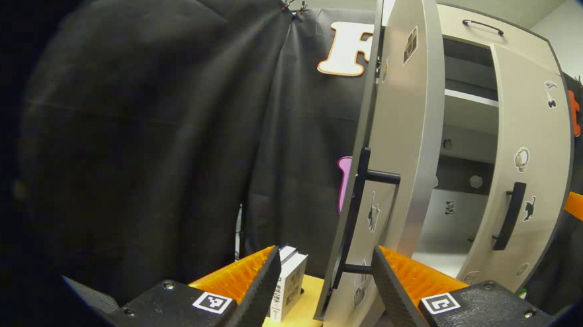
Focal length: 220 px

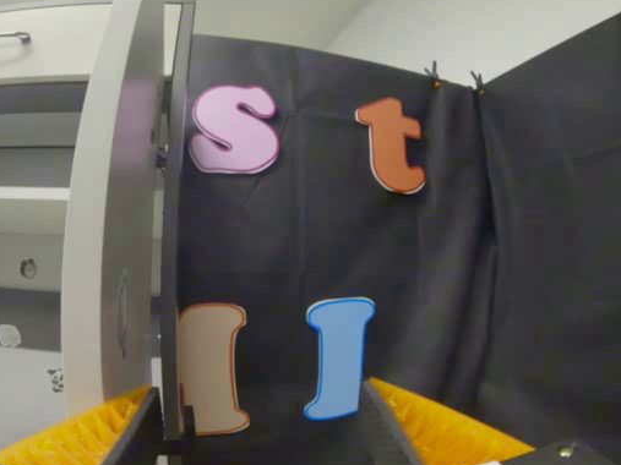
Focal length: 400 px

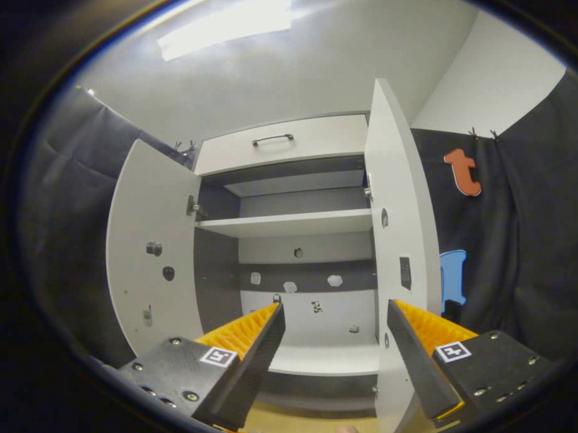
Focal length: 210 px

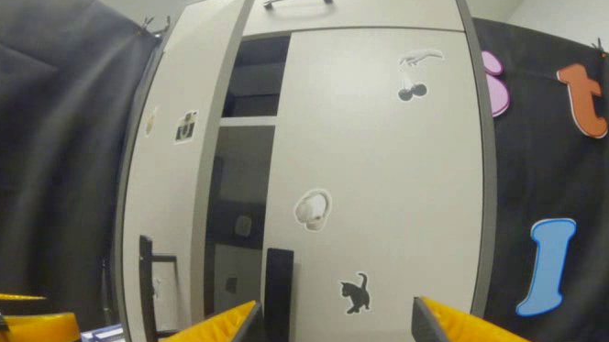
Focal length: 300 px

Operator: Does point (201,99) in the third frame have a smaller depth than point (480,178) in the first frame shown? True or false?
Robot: False
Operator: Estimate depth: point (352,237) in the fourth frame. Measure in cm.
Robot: 32.0
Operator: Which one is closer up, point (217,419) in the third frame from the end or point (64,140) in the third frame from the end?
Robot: point (64,140) in the third frame from the end
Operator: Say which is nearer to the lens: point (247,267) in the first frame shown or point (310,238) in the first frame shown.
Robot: point (247,267) in the first frame shown
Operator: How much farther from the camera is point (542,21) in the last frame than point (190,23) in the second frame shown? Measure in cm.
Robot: 70.1
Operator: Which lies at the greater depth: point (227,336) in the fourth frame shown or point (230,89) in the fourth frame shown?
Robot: point (230,89) in the fourth frame shown
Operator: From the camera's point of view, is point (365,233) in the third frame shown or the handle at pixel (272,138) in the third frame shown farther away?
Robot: point (365,233) in the third frame shown
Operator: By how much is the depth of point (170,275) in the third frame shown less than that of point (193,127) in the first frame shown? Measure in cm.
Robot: 8.8
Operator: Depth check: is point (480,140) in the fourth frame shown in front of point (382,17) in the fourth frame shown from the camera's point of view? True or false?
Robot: True
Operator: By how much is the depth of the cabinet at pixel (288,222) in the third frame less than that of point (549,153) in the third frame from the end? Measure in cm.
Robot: 31.5
